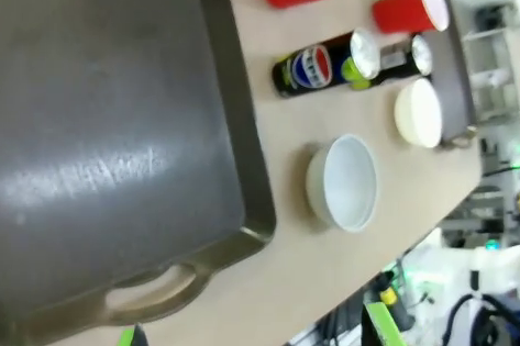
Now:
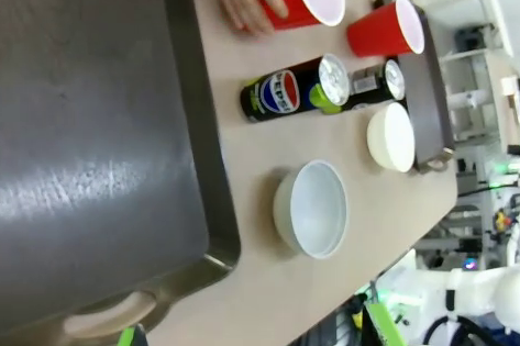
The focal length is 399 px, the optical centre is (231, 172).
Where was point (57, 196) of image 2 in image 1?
[99, 170]
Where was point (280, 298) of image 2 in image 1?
[313, 272]
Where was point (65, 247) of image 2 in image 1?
[106, 222]
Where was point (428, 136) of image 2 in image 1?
[454, 112]
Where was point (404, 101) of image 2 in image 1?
[430, 77]
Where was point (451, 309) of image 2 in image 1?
[475, 288]
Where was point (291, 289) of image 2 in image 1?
[324, 263]
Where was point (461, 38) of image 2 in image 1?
[481, 18]
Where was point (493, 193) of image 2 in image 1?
[514, 174]
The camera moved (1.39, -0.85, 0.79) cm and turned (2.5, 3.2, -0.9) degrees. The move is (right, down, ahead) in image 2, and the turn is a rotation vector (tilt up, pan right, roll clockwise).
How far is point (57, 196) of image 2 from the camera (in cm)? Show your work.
Same point in image 1: (99, 170)
Lens distortion: too large to triangulate
Depth ≈ 30.6 cm
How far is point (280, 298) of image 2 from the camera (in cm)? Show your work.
Same point in image 1: (313, 272)
Lens distortion: small
Without the rotation = (313, 272) rotated by (-2.5, -3.2, 0.9) degrees = (289, 291)
Parallax in x = 289 − 280 = 9 px, too small to triangulate
Depth ≈ 49.8 cm
